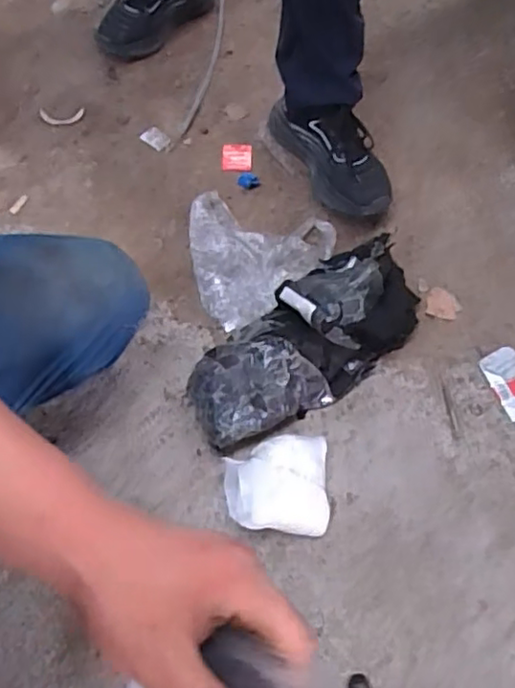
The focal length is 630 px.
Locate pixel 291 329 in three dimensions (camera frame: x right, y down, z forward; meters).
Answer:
(0.044, -0.023, 0.818)

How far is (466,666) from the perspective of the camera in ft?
2.390

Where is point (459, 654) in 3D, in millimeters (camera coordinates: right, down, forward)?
(214, 322, 732)

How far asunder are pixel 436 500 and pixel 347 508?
0.108m

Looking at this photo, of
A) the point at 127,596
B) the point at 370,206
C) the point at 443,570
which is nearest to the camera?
the point at 127,596

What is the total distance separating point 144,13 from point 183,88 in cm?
13.3

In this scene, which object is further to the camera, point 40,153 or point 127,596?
point 40,153

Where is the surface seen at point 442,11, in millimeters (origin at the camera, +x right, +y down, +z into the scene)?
(365, -651, 1158)

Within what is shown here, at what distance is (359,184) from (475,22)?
543mm

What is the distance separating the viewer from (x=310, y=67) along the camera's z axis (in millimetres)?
886

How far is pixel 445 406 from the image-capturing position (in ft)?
2.753

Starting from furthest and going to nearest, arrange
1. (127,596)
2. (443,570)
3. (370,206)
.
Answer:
(370,206), (443,570), (127,596)

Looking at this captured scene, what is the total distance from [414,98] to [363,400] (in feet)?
1.876

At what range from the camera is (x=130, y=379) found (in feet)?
2.658

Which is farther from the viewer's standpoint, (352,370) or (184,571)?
(352,370)

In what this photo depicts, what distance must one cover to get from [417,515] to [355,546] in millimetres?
84

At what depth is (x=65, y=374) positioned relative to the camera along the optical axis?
61.6cm

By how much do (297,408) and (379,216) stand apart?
329mm

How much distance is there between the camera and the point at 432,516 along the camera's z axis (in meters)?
0.787

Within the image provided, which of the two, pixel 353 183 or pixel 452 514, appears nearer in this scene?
pixel 452 514

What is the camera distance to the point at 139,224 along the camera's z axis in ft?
2.991

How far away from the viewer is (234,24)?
1.047 meters

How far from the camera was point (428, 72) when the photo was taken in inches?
42.93
